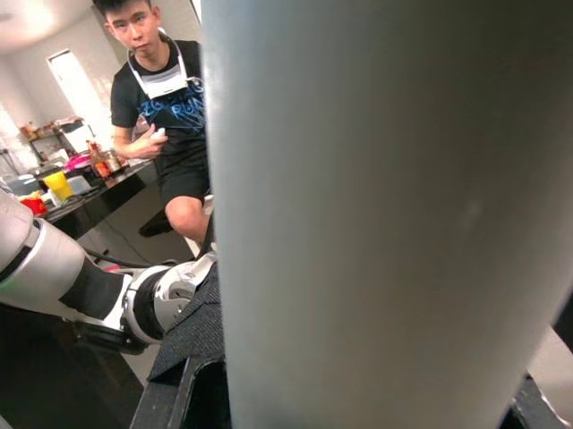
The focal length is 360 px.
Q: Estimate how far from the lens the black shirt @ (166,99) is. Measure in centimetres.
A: approx. 123.2 cm
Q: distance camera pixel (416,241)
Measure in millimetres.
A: approx. 43 mm
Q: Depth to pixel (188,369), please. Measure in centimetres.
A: approx. 6.4 cm
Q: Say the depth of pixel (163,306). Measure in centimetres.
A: approx. 29.8 cm
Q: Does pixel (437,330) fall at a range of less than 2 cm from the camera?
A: nope
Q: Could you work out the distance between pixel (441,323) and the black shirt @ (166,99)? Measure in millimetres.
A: approx. 1323 mm
